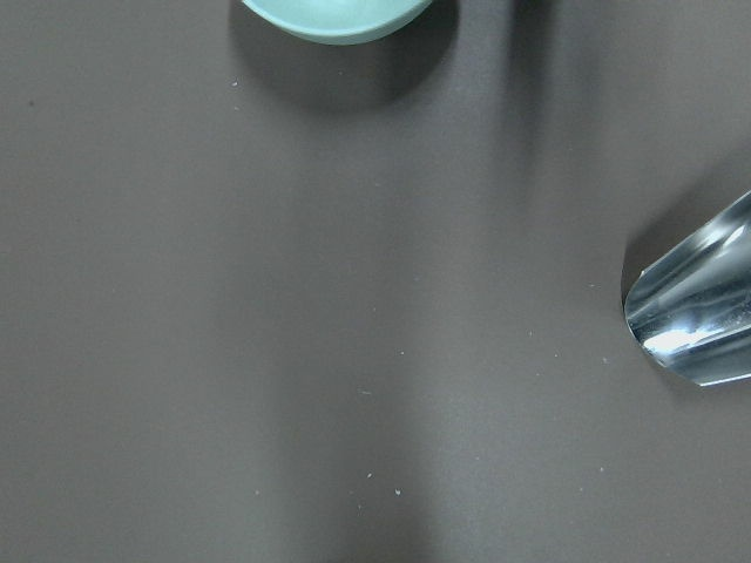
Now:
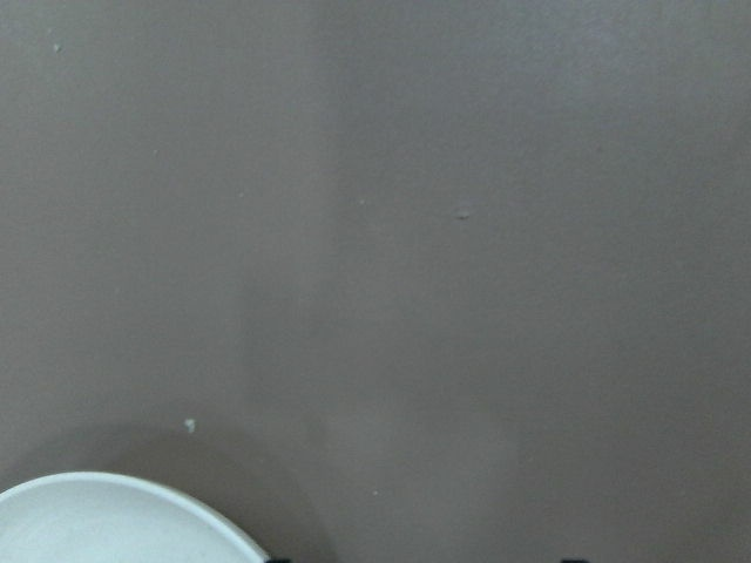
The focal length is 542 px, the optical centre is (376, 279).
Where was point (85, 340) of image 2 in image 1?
out of view
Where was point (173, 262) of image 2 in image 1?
out of view
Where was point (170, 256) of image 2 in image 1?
out of view
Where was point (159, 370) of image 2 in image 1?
out of view
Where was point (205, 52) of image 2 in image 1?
out of view
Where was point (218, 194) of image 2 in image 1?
out of view
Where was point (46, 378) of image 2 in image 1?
out of view
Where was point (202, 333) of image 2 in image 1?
out of view
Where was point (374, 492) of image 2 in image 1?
out of view
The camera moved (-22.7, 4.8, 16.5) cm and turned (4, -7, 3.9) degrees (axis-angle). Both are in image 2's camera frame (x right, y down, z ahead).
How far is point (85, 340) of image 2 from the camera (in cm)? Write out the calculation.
Same point in image 1: out of view, so can't triangulate
Depth by eye ≈ 24.5 cm
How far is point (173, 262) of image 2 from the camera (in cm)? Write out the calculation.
Same point in image 1: out of view, so can't triangulate
Depth by eye ≈ 23.5 cm
